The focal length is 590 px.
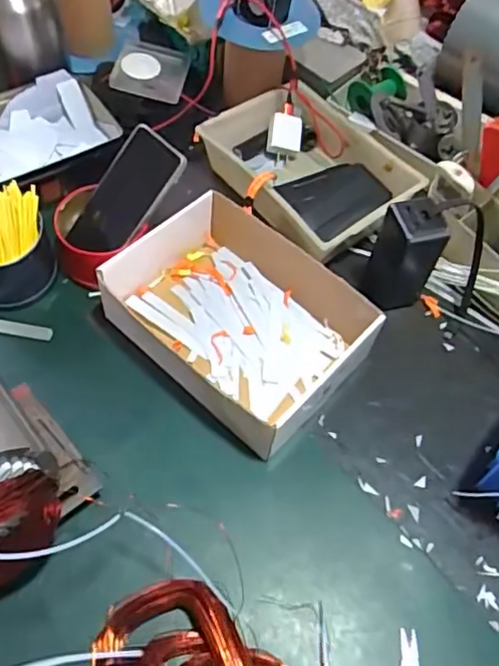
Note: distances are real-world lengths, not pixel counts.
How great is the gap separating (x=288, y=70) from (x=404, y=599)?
2.209ft

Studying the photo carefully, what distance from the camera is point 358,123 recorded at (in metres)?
0.765

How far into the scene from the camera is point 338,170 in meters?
0.763

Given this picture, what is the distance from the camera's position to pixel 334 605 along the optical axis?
522 mm

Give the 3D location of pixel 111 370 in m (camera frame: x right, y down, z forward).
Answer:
(-0.147, 0.039, 0.630)

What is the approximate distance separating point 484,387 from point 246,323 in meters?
0.267

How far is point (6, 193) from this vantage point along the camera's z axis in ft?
2.018

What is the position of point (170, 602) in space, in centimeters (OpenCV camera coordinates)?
(-6.5, 21.8, 48.4)

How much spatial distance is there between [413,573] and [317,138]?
21.17 inches

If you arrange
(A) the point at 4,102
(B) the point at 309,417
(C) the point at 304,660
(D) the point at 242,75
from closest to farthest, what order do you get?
(C) the point at 304,660
(B) the point at 309,417
(A) the point at 4,102
(D) the point at 242,75

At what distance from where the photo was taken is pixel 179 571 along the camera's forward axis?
519mm

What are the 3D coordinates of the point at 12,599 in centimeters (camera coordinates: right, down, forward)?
(-20.0, 22.4, 50.1)

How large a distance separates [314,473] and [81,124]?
53.1 cm

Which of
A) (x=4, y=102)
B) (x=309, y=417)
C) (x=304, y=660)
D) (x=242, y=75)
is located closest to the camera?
(x=304, y=660)

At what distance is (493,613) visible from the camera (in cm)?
52.6

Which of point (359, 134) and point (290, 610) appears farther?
point (359, 134)

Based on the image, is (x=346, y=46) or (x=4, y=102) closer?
(x=4, y=102)

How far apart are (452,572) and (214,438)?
0.823 feet

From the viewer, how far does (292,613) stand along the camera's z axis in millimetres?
516

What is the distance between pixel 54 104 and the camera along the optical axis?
2.494ft

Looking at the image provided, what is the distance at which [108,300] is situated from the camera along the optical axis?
59.7 centimetres

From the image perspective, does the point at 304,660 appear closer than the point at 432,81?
Yes

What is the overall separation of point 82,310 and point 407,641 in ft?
1.462
